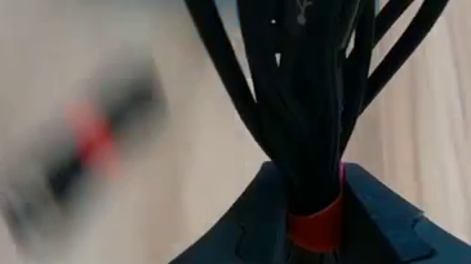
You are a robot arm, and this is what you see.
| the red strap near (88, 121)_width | 2.3 centimetres |
